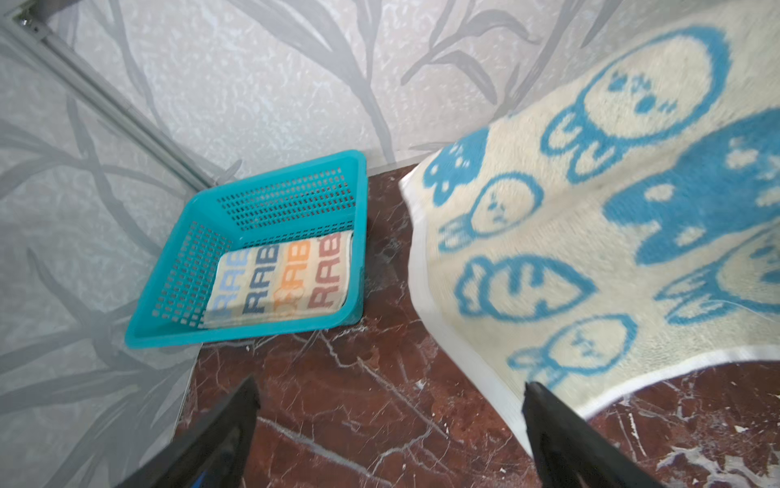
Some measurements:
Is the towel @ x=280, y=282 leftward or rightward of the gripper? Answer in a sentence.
To grasp the towel @ x=280, y=282, the jaws have to slide left.
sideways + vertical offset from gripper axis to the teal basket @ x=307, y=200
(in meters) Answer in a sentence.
The sideways and vertical offset from the gripper's axis to the teal basket @ x=307, y=200 is 0.141 meters to the left and 0.070 meters down.
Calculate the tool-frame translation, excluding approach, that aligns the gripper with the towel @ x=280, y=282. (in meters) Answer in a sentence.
To center the towel @ x=280, y=282 on the tool axis, the gripper moves 0.165 meters to the left and 0.156 meters down.
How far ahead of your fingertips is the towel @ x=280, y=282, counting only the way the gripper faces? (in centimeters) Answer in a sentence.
Moving straight along its axis, the tool tip reaches the level of the towel @ x=280, y=282 after 30.0 centimeters.
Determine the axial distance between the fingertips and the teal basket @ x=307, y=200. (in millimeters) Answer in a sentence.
Along the tool axis, the teal basket @ x=307, y=200 sits beyond the tool tip by 413 millimeters.
